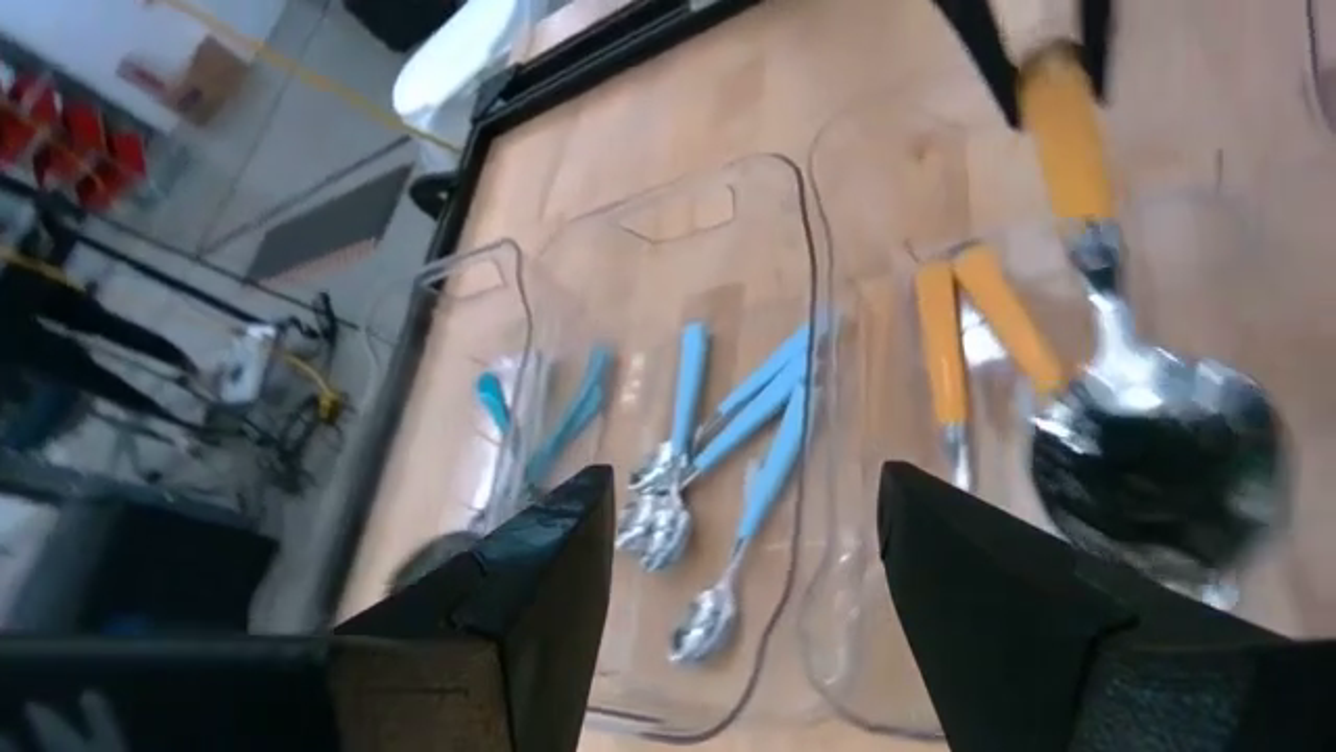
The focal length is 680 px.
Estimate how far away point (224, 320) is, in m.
3.33
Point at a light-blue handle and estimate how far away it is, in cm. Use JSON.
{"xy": [694, 354], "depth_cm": 42.8}
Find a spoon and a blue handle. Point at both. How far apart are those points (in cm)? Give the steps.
Spoon: pixel (702, 636), depth ≈ 34.0 cm
Blue handle: pixel (762, 408), depth ≈ 37.9 cm
Offset across the image ≈ 11.9 cm
Depth offset = 37.9 − 34.0 = 3.9 cm
Total distance = √(offset across the image² + depth offset²) = √(11.9² + 3.9²) = 12.5 cm
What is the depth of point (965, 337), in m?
0.34
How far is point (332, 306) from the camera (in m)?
3.04
